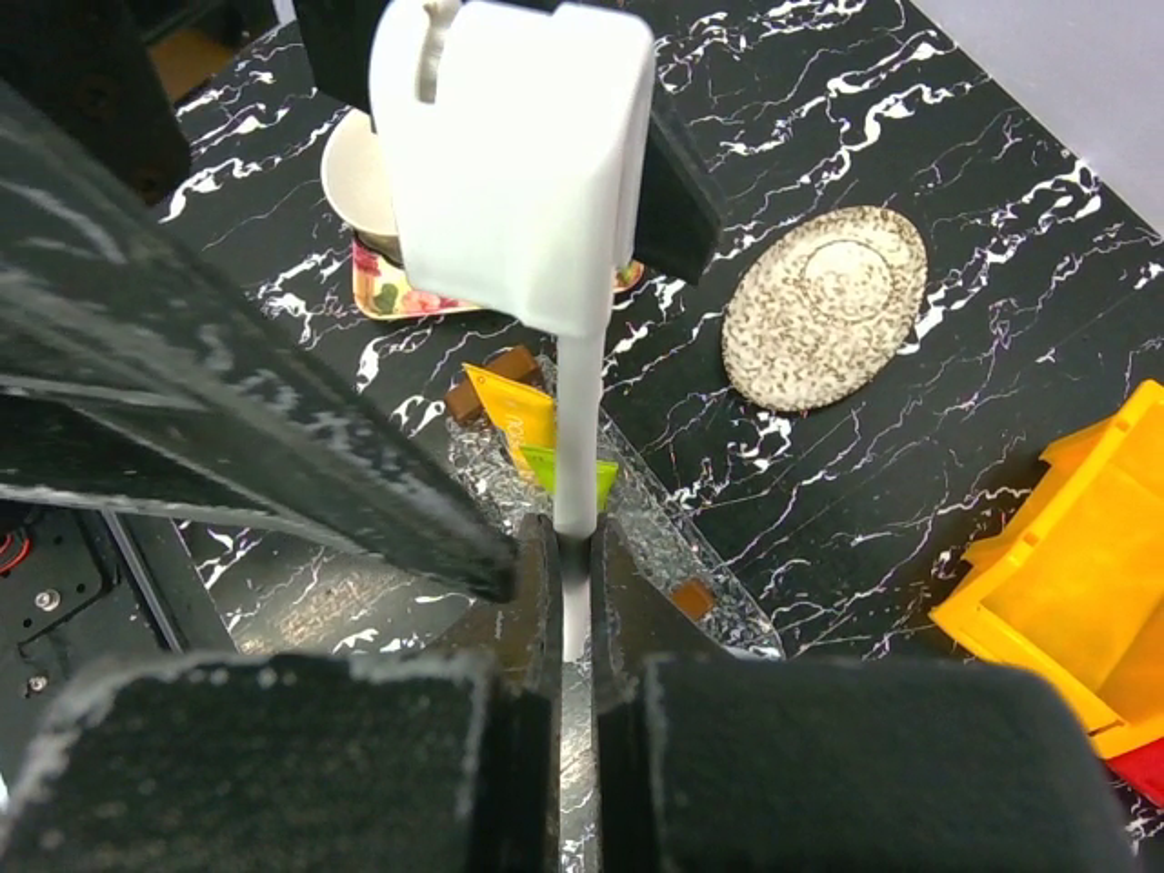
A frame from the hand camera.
Would the round speckled dish near (822,310) make it through a 70 mm-wide passage?
Answer:
No.
So how long's the round speckled dish near (822,310)? Roughly is fine.
Answer:
Approximately 175 mm.
What distance separates the round speckled dish near (822,310) from the camera? Roughly is fine.
Answer:
Approximately 506 mm.
